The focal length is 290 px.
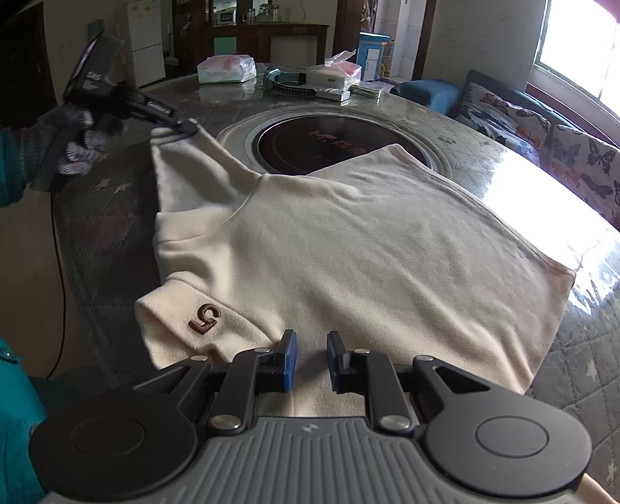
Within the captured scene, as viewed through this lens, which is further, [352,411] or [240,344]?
[240,344]

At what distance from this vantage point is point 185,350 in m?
0.151

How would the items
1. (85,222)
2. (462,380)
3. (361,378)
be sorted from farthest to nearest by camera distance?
(85,222)
(361,378)
(462,380)

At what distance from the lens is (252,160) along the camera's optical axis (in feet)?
1.040

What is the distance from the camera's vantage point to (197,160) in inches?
10.85

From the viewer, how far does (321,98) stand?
48.7 centimetres

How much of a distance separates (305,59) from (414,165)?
102.00 inches

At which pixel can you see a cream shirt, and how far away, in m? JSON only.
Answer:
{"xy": [348, 248], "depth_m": 0.223}

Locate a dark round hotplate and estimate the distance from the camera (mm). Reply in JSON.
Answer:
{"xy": [329, 143], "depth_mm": 359}

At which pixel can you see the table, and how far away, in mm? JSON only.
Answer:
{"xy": [517, 184], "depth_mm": 355}

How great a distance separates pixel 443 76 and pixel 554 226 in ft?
6.463

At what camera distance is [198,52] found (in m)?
3.052

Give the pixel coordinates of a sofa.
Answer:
(542, 124)

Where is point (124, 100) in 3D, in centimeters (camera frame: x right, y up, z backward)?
(-19.0, 17.4, -21.5)

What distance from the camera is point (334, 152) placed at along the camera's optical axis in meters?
0.342

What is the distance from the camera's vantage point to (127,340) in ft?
0.548

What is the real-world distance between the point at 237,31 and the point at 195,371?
2.539 meters

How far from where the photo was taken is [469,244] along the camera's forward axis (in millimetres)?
238

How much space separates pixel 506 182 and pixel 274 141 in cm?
34.9

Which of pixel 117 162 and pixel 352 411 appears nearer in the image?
pixel 352 411

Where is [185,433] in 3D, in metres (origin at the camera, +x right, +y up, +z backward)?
(-0.025, -0.033, -0.048)
